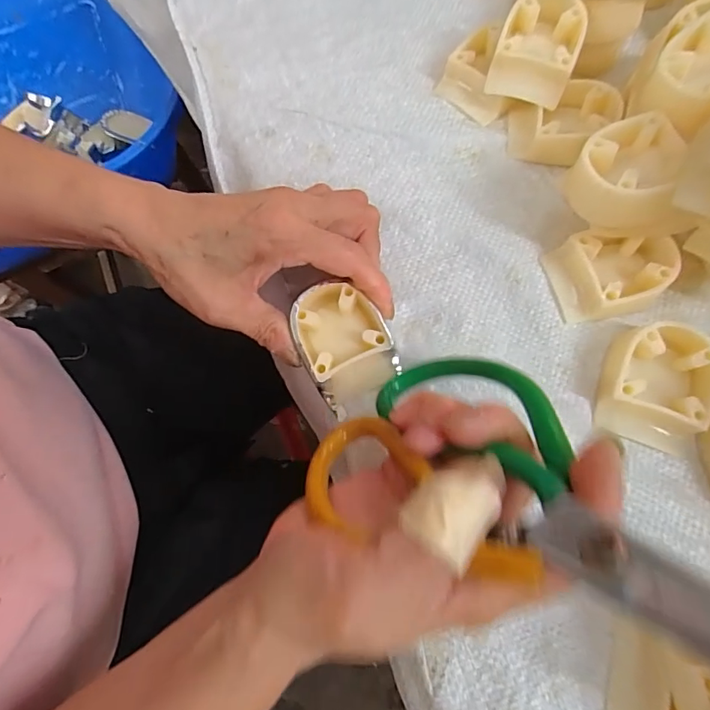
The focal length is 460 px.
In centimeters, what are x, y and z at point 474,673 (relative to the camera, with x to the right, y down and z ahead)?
(5.4, 14.3, 20.5)

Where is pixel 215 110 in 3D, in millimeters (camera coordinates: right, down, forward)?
(-93, -164, 306)

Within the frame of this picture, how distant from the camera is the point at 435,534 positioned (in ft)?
0.40

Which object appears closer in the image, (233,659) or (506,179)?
(233,659)

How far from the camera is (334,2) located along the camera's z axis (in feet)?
1.07

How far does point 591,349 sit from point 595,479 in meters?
0.13

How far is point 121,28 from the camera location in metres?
0.68

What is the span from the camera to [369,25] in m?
0.32

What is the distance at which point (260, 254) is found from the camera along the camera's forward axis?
0.21 metres

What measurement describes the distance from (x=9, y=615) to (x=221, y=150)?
0.28 meters

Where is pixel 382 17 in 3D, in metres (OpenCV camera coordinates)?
(0.020, -0.241, 0.325)

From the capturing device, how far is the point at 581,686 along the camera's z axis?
0.659ft

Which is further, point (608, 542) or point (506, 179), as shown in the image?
point (506, 179)

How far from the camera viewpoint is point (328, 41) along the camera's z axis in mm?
315

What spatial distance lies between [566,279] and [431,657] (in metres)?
0.20

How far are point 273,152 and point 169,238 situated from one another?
4.51 inches

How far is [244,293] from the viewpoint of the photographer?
0.22 metres

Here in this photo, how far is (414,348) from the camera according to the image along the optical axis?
24.9 centimetres

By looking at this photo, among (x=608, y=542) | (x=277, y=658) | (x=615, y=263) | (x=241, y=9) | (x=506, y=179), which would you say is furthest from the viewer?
(x=241, y=9)

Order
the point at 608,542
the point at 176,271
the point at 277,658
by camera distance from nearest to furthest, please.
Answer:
the point at 608,542 < the point at 277,658 < the point at 176,271

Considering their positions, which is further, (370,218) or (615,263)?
(615,263)

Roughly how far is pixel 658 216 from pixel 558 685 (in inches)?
8.67
